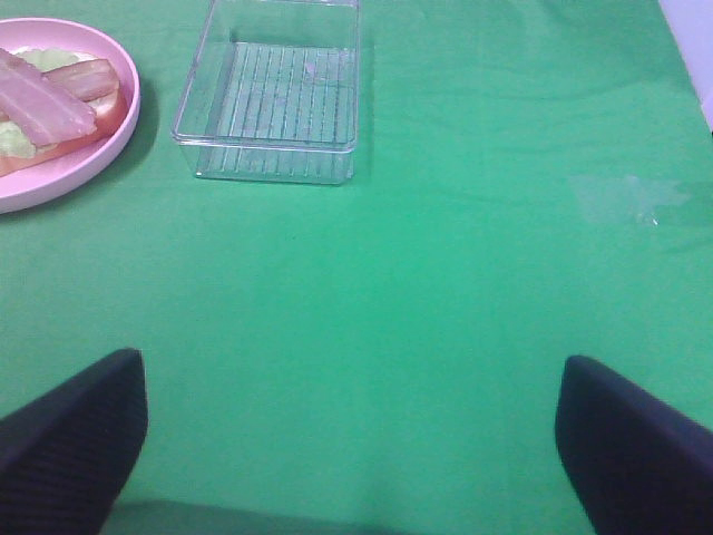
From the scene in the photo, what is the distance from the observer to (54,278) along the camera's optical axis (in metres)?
0.378

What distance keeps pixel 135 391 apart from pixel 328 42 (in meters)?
0.484

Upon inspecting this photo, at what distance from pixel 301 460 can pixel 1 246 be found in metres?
0.256

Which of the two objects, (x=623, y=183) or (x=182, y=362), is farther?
(x=623, y=183)

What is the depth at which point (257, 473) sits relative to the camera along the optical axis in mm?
315

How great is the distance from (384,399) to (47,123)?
1.051 feet

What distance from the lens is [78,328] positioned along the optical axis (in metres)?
0.358

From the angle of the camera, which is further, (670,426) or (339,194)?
(339,194)

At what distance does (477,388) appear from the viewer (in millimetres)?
349

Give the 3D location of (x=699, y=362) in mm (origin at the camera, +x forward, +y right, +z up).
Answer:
(367, 223, -75)

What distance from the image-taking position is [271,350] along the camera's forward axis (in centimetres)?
35.6

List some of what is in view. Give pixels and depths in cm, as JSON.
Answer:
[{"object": "plate", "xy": [67, 167], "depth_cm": 42.5}]

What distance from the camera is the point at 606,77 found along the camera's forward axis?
53.1 centimetres

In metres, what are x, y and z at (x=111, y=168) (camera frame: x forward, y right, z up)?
(0.434, -0.189, 0.061)

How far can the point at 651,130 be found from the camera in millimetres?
492

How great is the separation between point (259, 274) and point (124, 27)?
312mm

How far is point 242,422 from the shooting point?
0.330m

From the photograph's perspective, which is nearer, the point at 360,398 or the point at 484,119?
the point at 360,398
